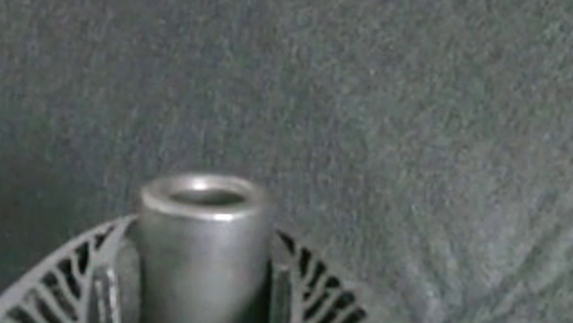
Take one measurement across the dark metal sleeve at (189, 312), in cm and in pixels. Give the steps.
Actual span ≈ 1.8 cm
Edge pixels: (142, 312), (267, 312)
Apparent span = 267 − 142 = 125 px
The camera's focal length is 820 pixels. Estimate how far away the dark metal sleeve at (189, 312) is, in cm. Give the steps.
Distance from the camera = focal length × actual span / apparent span = 820 × 1.8 / 125 = 11.8 cm
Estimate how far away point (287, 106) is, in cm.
24.0
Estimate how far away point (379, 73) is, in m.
0.234
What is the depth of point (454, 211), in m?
0.226
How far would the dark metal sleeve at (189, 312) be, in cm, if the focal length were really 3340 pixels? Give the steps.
Distance from the camera = focal length × actual span / apparent span = 3340 × 1.8 / 125 = 48.1 cm
